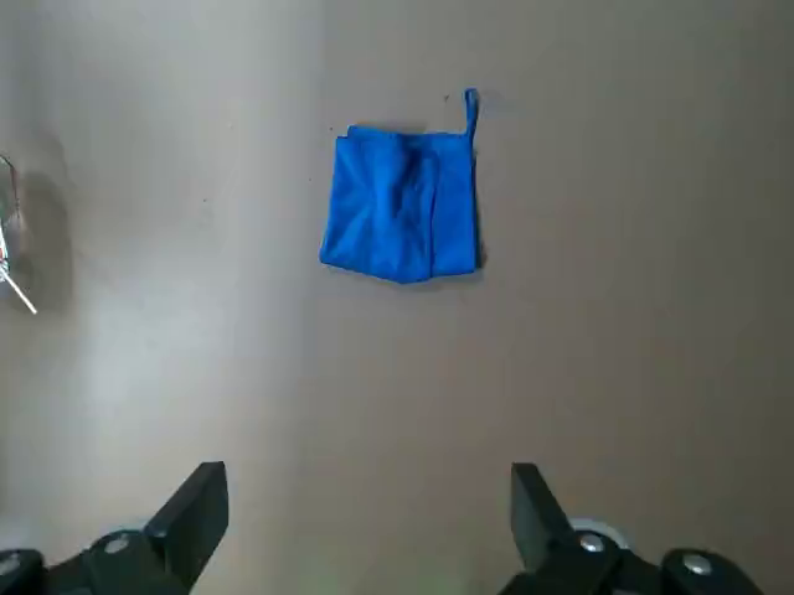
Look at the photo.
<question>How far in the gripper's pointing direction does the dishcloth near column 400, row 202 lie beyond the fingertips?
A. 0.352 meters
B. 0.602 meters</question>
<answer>A. 0.352 meters</answer>
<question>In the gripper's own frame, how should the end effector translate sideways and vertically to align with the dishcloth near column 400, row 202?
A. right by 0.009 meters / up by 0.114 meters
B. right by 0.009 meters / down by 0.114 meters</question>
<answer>A. right by 0.009 meters / up by 0.114 meters</answer>
